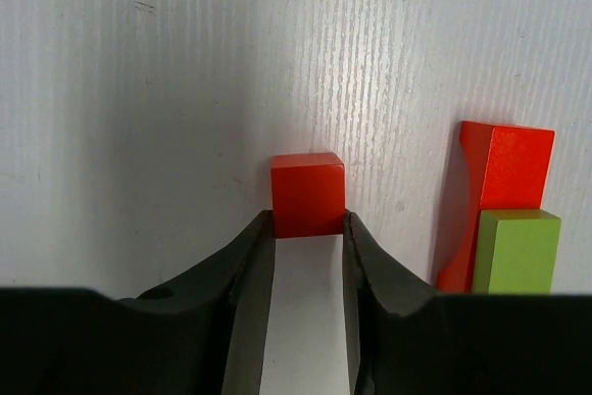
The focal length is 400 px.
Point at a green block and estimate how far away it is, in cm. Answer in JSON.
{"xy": [518, 240], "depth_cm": 13.7}
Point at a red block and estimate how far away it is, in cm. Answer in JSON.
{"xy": [307, 181], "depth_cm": 13.5}
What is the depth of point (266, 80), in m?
0.149
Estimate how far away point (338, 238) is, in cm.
16.6
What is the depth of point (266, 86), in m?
0.149
